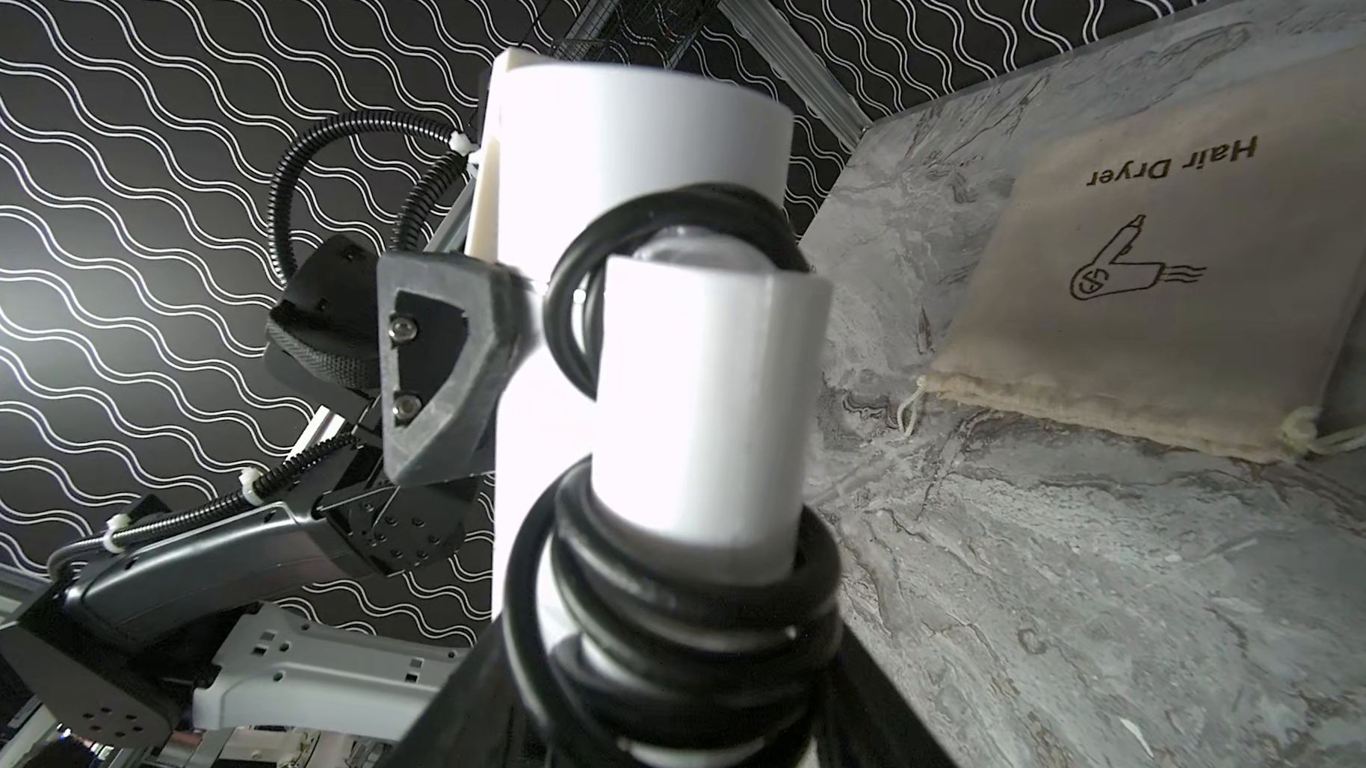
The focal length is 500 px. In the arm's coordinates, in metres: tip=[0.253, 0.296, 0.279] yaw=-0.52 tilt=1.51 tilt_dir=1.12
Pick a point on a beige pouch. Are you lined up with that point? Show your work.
Beige pouch: at (1179, 258)
Spot straight below the gripper: below the image
Gap right in the image ≈ 0.187 m
Gap up in the image ≈ 0.237 m
Image right, in the arm's axes = (cos(yaw), sin(yaw)) = (cos(-0.52), sin(-0.52)) = (0.868, -0.497)
Image up, in the arm's axes = (-sin(yaw), cos(yaw)) = (0.497, 0.868)
Move = gap right × image right + gap up × image up = 0.187 × (0.868, -0.497) + 0.237 × (0.497, 0.868) = (0.280, 0.113) m
Goal = tip + move = (0.253, 0.296) + (0.280, 0.113) = (0.533, 0.409) m
Length of the move = √(0.280² + 0.113²) = 0.302 m
Lined up (within 0.02 m)? 0.302 ≥ 0.02, so no
